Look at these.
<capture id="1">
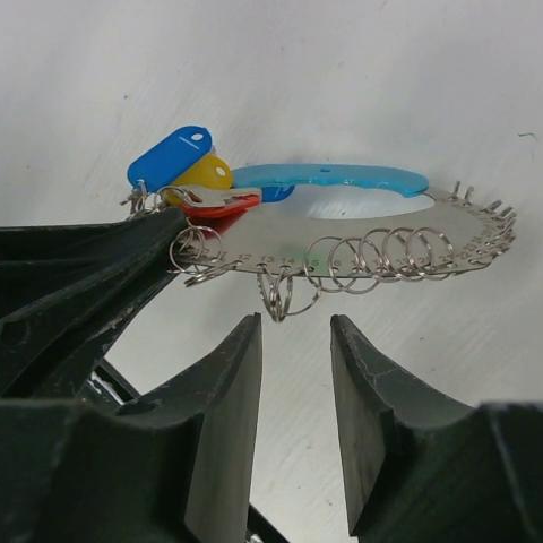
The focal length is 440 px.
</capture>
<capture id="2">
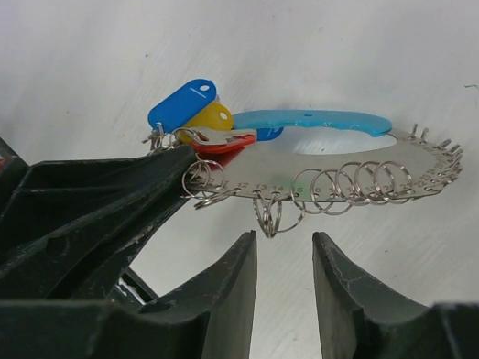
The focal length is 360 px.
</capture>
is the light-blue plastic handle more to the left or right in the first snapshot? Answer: right
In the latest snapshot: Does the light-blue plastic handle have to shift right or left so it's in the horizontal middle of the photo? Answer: left
